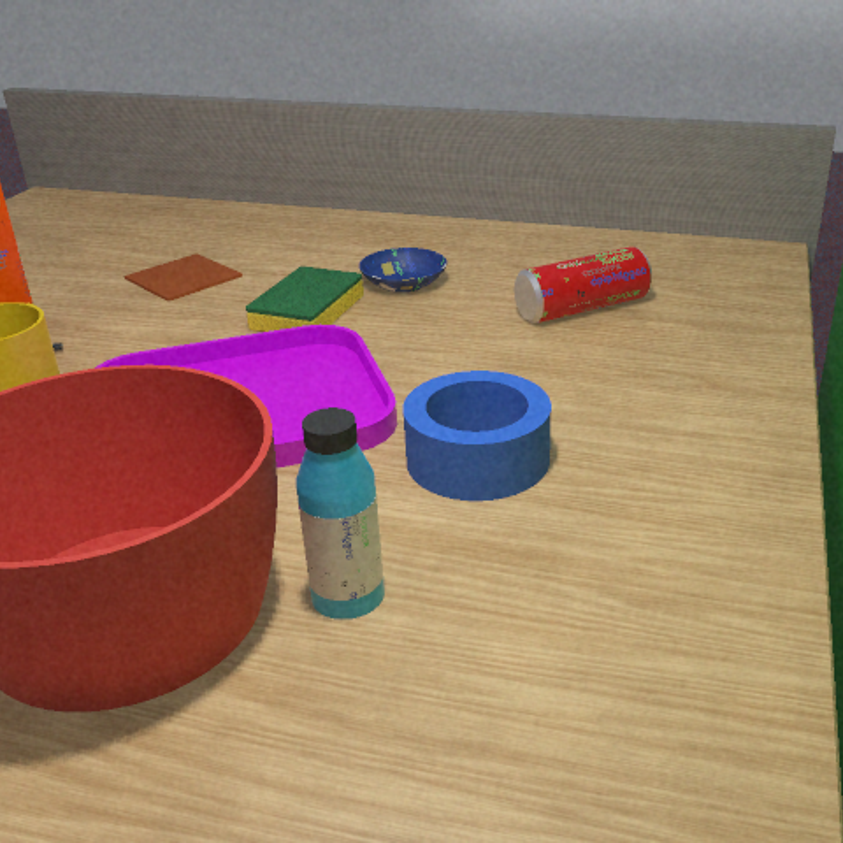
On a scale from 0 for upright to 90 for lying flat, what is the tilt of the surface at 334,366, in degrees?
90

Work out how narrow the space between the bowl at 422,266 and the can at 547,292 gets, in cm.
9.4

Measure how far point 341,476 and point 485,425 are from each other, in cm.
24.2

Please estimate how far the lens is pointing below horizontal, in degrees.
30

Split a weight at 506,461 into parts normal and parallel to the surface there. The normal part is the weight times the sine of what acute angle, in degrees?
0

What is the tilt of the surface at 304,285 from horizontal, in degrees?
0

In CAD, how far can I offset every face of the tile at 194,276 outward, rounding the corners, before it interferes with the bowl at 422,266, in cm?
13.7

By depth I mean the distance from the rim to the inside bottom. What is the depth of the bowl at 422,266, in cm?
2.0

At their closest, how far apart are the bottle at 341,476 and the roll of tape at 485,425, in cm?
9.6

